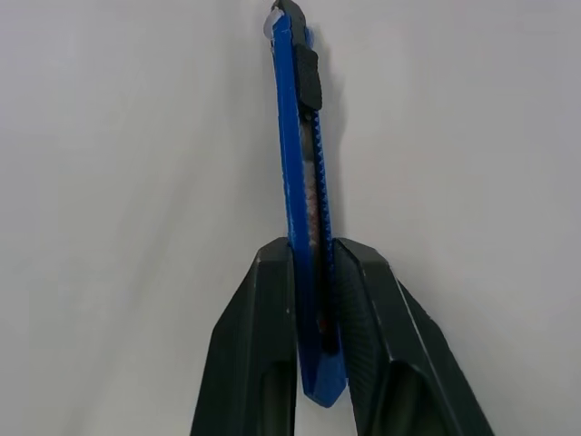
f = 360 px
<question>What's farther from the viewpoint: the point at (x=251, y=28) or the blue cutter near (x=301, y=163)?</question>
<answer>The point at (x=251, y=28).</answer>
<question>What's farther from the viewpoint: the point at (x=367, y=323) or the point at (x=295, y=74)?</question>
<answer>The point at (x=295, y=74).</answer>
<question>Camera distance of the point at (x=211, y=50)? A rough figure will do. Don't use digits.</question>
<answer>One hundred fifteen millimetres.</answer>
